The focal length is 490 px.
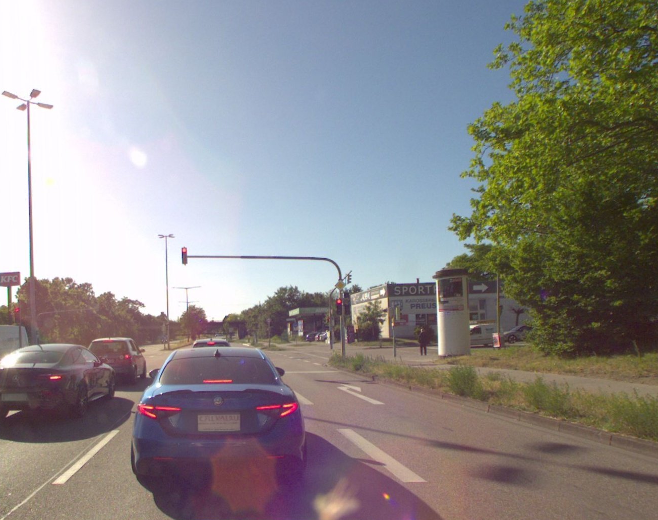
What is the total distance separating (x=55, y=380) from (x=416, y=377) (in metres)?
9.98

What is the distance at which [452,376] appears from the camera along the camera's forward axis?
1203cm

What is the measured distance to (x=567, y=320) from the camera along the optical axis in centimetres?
1651

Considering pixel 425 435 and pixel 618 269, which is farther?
pixel 618 269

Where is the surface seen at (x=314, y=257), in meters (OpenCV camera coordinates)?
(-0.97, -0.10, 25.62)

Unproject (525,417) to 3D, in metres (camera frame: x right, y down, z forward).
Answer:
(3.34, 2.80, 9.44)

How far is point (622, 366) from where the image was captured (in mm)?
14183

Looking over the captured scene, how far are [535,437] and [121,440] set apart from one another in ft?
20.1

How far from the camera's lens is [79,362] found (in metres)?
8.82

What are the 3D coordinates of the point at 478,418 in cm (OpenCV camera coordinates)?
(260, 290, 952)

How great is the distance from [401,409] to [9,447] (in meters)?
7.53

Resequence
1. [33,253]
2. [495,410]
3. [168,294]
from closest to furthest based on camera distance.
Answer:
[495,410]
[33,253]
[168,294]

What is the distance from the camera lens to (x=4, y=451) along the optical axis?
5.59 meters

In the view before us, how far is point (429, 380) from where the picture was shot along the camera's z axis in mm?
13776

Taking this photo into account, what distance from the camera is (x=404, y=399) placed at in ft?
39.6

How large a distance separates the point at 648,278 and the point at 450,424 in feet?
32.4

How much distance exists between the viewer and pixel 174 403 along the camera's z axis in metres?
4.36

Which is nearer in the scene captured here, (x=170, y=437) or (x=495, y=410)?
(x=170, y=437)

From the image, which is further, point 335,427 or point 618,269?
point 618,269

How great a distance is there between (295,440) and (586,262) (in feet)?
44.8

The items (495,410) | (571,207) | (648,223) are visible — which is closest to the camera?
(495,410)

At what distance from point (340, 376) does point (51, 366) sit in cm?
1241

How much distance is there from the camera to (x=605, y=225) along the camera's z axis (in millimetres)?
16295
